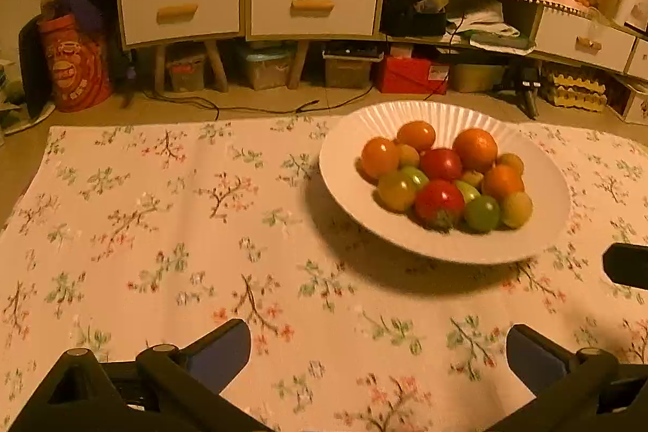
Which side, left or right, should the arm veer to deliberately nudge the green fruit located at <481, 213>?
=> right
If the robot shifts sideways to the camera's right, does it go away from or toward the green fruit located at <481, 213>?
=> toward
If one arm comes in from the left edge of the photo and another from the right, which arm is farther from the orange tomato located at <475, 145>, right or left?
=> left
